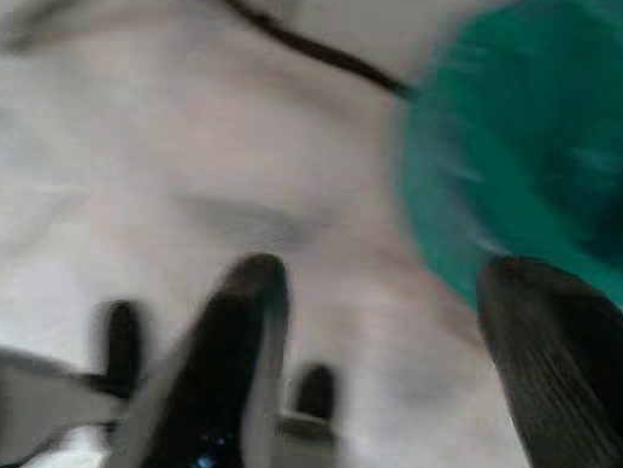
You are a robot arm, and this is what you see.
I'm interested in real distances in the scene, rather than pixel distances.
I want to know how far the spot at 199,76 is from the spot at 66,97. Roughly is fine. Answer in a sentence.
Answer:
A straight line from the spot at 199,76 to the spot at 66,97 would be 21 cm long.
The spot at 309,357: more than 100 cm from the lens or not? Reply YES or NO.
Answer:
NO.
i need the depth for the spot at 42,50
Roughly is fine. Answer in a sentence.
Answer:
The spot at 42,50 lies at roughly 77 cm from the camera.
Please report the distance between the lens and the spot at 199,76. Roughly is fine. Answer in a sentence.
Answer:
The spot at 199,76 appears at a camera distance of 74 cm.
Could you estimate how far the spot at 207,41 is from the camera? Roughly is fine. Answer in a sentence.
Answer:
The spot at 207,41 sits 75 cm from the camera.
What's the depth to the spot at 137,35? Roughly is fine. Answer in a sentence.
Answer:
The range from the camera to the spot at 137,35 is 76 cm.
How far from the camera would you say the spot at 66,97 is? Roughly is fine. Answer in a sentence.
Answer:
Measured from the camera, the spot at 66,97 is 76 cm away.
Where along the depth axis is the spot at 227,94, counting from the camera? Roughly is fine. Answer in a sentence.
Answer:
Seen from the camera, the spot at 227,94 lies at a depth of 74 cm.
